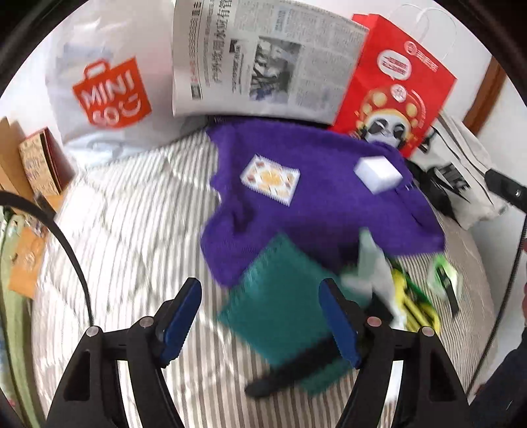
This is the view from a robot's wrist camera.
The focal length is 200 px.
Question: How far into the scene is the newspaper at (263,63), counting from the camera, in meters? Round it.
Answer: 0.21

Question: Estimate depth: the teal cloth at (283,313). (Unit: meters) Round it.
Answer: 0.14

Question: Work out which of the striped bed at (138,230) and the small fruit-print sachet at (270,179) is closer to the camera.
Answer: striped bed

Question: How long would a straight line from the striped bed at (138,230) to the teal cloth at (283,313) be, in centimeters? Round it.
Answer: 17

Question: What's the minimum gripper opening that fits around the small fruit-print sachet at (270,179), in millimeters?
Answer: 70

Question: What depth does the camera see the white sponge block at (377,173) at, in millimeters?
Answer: 267

